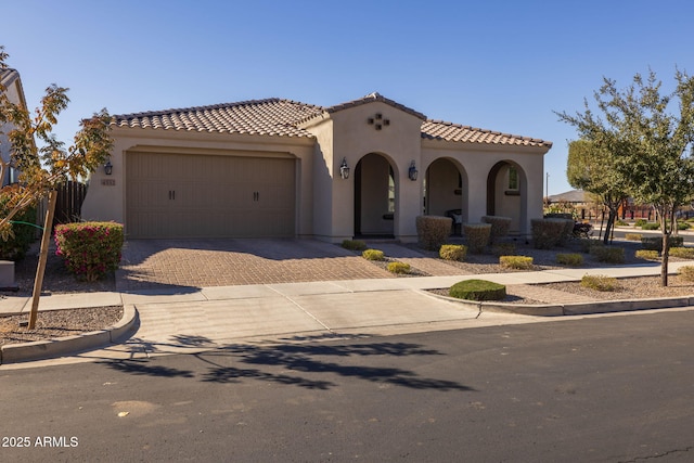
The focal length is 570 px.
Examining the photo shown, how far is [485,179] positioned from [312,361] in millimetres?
15298

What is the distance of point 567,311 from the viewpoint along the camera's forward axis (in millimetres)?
10031

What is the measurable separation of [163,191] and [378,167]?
7.94 m

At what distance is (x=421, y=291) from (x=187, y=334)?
512cm

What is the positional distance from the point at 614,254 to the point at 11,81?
18.8 meters

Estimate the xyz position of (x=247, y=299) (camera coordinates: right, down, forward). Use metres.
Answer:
(-1.80, 1.24, 10.25)

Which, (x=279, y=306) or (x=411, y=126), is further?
(x=411, y=126)

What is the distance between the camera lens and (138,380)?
5.88 metres

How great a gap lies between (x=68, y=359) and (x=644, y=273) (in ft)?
44.3

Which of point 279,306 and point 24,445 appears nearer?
point 24,445

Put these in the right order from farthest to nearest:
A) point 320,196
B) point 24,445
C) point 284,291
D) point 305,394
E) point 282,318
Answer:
1. point 320,196
2. point 284,291
3. point 282,318
4. point 305,394
5. point 24,445

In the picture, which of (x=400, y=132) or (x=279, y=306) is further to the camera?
(x=400, y=132)

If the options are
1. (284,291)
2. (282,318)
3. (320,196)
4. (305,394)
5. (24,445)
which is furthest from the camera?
(320,196)

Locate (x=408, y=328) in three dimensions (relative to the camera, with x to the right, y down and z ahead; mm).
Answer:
(956, 1505, 8836)

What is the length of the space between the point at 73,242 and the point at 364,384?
778 cm

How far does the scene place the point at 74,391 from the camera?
5.48m

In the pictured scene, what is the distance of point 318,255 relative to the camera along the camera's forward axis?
1552 cm

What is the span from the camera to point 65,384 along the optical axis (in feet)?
18.8

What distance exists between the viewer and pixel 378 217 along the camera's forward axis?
21.4m

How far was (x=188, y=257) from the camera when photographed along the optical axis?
14.1m

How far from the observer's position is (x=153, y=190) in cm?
1745

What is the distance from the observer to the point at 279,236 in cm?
1903

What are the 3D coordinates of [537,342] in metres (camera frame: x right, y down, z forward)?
(2.59, 1.50, 7.70)
